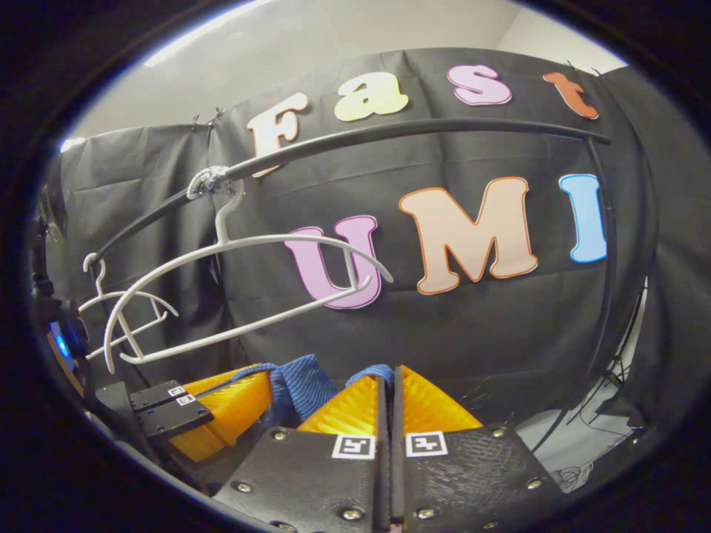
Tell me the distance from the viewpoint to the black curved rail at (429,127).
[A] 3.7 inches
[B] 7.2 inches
[B]
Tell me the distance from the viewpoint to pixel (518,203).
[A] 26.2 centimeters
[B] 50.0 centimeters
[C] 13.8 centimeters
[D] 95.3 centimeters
[B]
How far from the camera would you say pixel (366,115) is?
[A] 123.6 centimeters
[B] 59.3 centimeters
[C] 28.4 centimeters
[B]
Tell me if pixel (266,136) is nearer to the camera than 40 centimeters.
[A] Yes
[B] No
[B]
